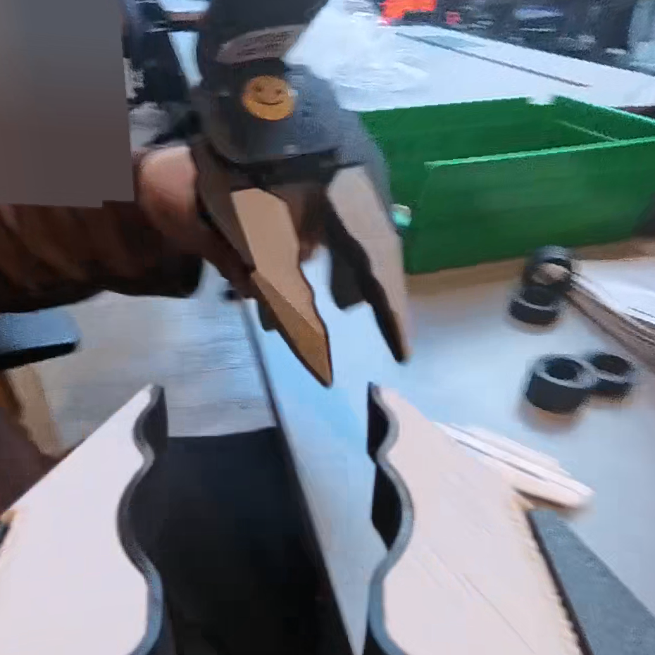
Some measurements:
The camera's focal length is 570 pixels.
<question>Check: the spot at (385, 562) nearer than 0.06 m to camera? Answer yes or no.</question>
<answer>No</answer>
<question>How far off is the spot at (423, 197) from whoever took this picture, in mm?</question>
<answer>Approximately 534 mm</answer>
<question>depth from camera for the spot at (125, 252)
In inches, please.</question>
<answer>Approximately 14.5 in</answer>
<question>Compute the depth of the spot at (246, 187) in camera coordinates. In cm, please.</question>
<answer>Approximately 29.0 cm</answer>
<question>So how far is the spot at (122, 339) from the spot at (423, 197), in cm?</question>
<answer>Approximately 146.1 cm</answer>
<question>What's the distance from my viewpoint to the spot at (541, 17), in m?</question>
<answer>Approximately 3.833 m</answer>
